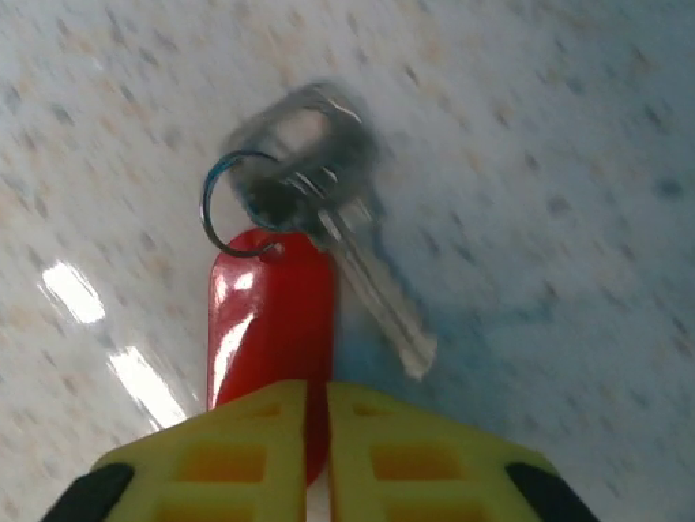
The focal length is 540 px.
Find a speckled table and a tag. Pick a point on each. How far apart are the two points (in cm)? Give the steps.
Speckled table: at (552, 41), depth ≈ 9.0 cm
Tag: at (270, 307), depth ≈ 9.1 cm
Difference in the image plane ≈ 6.6 cm
Depth difference = 9.1 − 9.0 = 0.1 cm
Total distance = √(difference in the image plane² + depth difference²) = √(6.6² + 0.1²) = 6.6 cm
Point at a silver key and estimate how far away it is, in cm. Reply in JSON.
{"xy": [378, 286], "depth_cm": 9.4}
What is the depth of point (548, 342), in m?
0.092
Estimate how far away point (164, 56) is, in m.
0.095
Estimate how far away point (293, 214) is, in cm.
9.3
